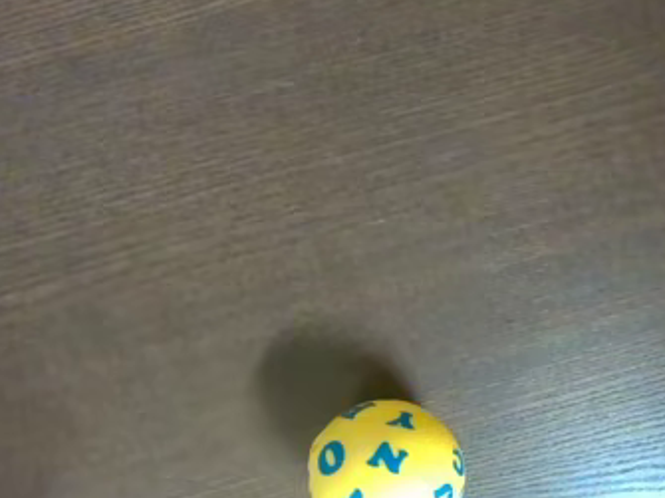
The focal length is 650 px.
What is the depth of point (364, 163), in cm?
29.1
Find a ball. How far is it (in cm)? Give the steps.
Location: (388, 461)
Endpoints: (310, 480), (463, 480)
Apparent size = 463 - 310 = 153 px
Real size ≈ 6.1 cm
Depth = focal length · real size / apparent size = 650 · 6.1 / 153 = 25.9 cm
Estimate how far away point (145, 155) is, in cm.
28.3
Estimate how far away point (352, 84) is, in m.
0.286
